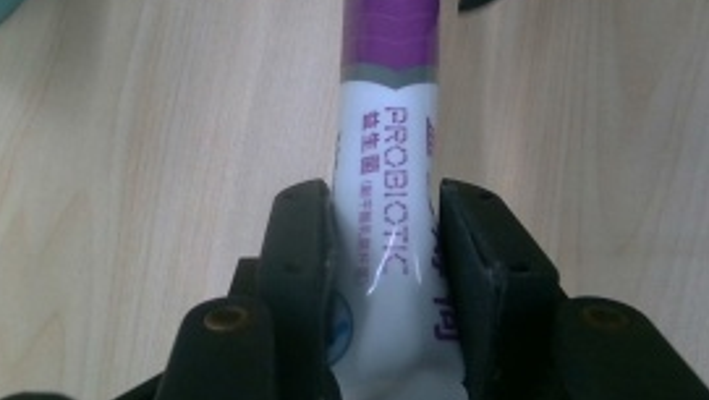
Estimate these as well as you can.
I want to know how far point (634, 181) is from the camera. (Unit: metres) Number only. 0.167
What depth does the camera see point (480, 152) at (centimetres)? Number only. 17.2
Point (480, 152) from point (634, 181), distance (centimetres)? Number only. 4.4
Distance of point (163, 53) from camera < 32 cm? yes
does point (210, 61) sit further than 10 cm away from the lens yes
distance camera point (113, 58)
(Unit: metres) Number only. 0.187
